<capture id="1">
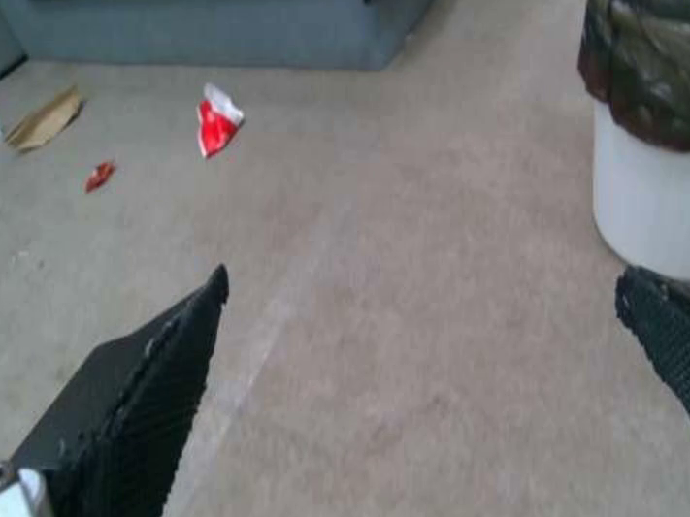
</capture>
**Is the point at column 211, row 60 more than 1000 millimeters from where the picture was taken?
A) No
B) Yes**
B

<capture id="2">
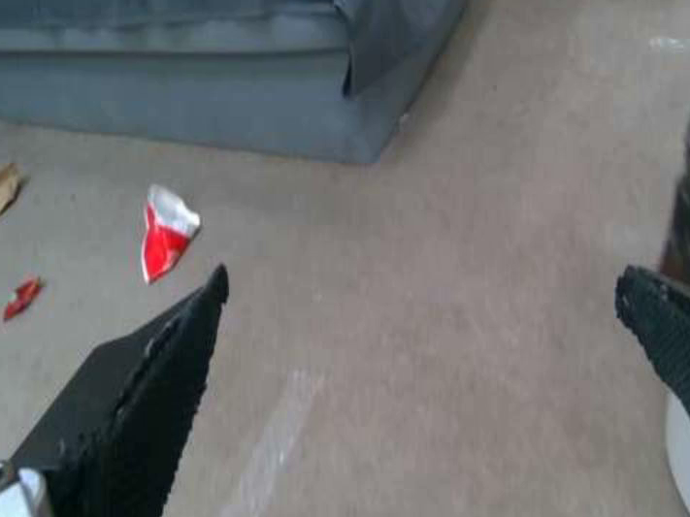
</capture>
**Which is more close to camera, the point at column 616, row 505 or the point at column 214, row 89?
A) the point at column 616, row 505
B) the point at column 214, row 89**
A

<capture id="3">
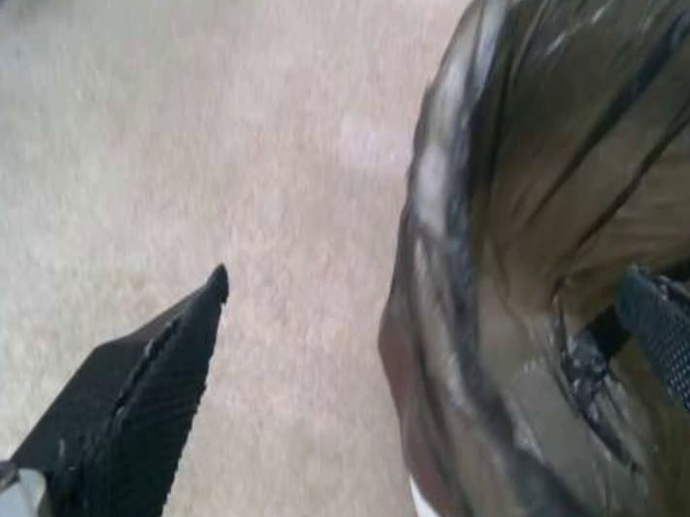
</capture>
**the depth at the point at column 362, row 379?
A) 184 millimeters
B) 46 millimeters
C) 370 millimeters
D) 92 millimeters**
C

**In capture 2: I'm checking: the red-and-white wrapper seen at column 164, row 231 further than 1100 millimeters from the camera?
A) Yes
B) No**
B

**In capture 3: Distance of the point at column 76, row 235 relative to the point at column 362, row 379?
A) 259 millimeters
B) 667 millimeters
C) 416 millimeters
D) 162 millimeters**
A

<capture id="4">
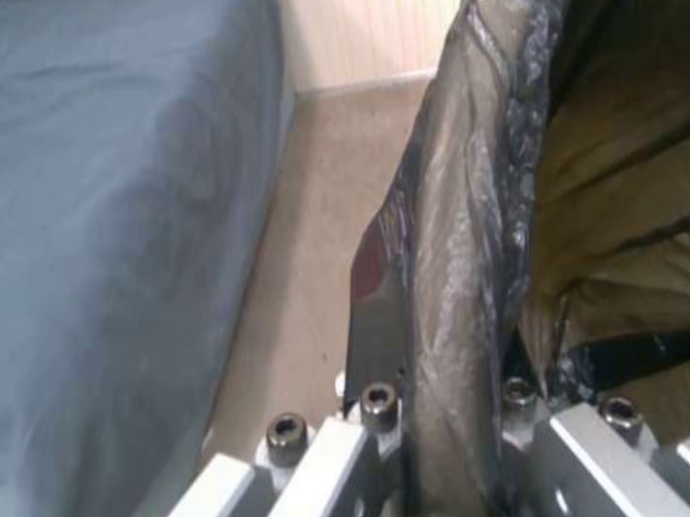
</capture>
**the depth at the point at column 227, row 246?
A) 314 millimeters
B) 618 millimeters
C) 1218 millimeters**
B

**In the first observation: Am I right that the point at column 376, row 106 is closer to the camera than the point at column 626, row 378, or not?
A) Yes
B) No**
B

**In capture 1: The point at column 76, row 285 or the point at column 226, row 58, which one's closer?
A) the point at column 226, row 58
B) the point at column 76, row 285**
B

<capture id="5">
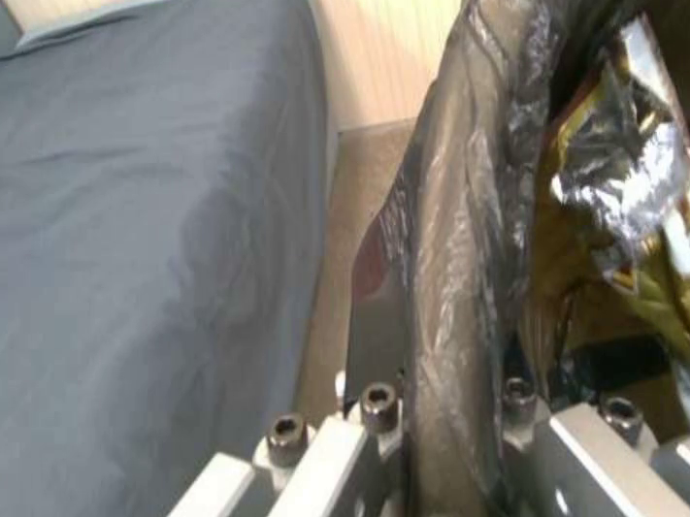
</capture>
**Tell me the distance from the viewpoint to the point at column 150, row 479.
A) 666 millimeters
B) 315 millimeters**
B

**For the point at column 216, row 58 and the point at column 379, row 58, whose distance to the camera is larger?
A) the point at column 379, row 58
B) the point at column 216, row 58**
A

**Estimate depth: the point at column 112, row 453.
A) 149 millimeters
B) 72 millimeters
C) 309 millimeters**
C

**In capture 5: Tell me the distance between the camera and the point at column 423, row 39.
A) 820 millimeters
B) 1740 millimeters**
A

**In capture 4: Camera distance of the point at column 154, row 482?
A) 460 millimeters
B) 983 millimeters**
A

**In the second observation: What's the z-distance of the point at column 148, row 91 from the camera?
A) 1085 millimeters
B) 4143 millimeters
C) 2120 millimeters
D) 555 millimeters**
A

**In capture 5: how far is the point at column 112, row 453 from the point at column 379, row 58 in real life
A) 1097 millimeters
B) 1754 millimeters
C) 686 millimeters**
C

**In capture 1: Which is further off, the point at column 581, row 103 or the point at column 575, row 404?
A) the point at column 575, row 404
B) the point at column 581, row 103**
B

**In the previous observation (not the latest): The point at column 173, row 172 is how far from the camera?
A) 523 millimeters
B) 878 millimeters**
A

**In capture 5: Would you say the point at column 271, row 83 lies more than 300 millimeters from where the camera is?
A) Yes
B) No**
A

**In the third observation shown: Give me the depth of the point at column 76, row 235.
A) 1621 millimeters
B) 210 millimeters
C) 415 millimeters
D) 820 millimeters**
C

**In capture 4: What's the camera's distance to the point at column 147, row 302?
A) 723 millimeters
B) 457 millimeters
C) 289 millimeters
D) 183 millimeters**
B

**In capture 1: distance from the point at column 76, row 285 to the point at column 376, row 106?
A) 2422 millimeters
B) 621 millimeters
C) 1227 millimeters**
B

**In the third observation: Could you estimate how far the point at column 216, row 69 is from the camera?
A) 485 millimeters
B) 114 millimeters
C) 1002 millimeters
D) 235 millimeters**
A

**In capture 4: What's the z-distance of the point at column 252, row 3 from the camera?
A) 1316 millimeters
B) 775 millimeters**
B

